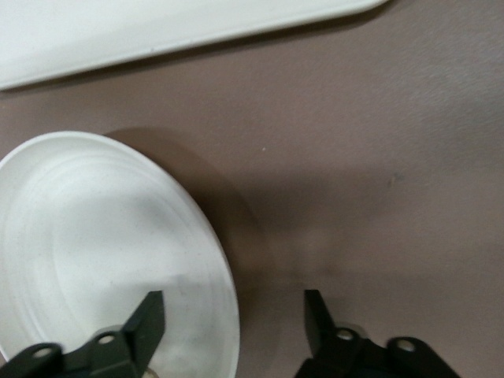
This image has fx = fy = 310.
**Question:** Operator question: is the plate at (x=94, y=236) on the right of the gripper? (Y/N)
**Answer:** N

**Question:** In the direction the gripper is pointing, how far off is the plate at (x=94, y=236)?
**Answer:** 4 centimetres

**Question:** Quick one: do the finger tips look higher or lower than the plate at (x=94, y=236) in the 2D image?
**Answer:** lower

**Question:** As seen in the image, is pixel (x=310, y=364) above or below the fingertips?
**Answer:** below

